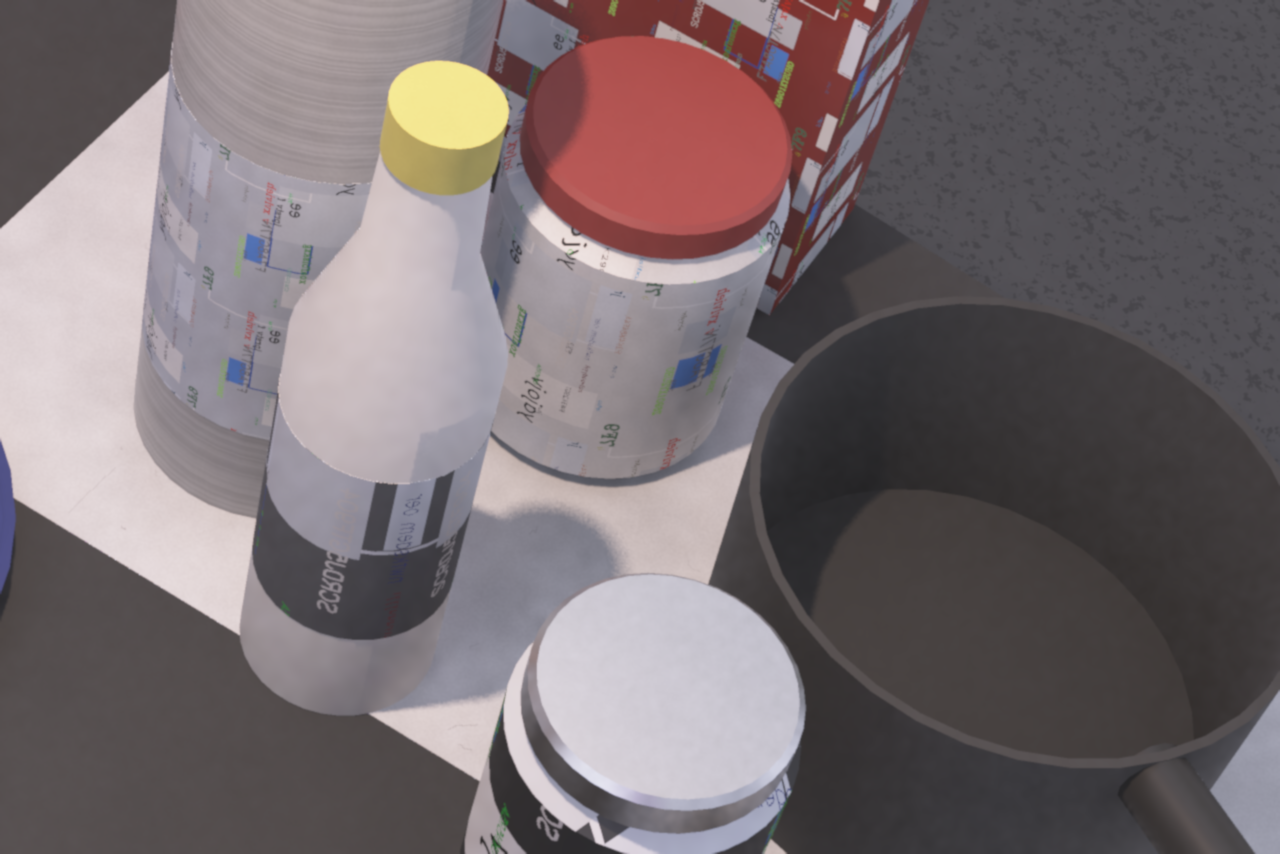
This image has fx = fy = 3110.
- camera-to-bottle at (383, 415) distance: 82 cm
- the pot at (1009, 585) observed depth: 100 cm
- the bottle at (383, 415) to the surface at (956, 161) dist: 137 cm
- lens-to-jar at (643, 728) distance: 77 cm
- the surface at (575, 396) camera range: 97 cm
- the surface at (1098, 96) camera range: 222 cm
